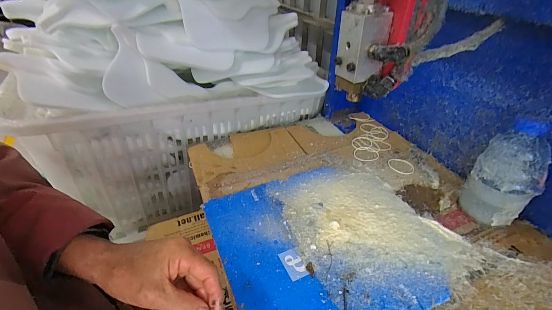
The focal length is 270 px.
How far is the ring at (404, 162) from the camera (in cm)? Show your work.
Edges: (387, 161), (413, 171)
Real size: about 6.0 cm
Apparent size = sqrt((413 - 387)^2 + (171 - 161)^2) = 28 px
Distance = focal length * real size / apparent size = 270 * 6.0 / 28 = 57.9 cm
